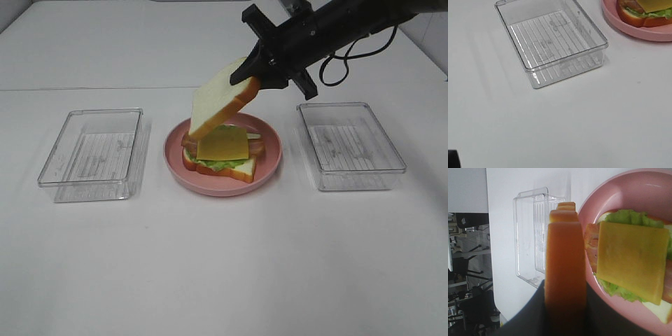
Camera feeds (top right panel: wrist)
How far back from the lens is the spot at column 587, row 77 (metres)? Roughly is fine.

0.49 m

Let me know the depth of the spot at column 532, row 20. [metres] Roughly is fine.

0.59 m

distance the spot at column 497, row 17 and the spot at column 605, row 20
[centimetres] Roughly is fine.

21 cm

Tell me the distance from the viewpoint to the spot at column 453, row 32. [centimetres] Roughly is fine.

58 cm

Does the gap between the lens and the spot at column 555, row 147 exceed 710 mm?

No

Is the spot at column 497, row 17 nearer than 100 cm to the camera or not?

Yes

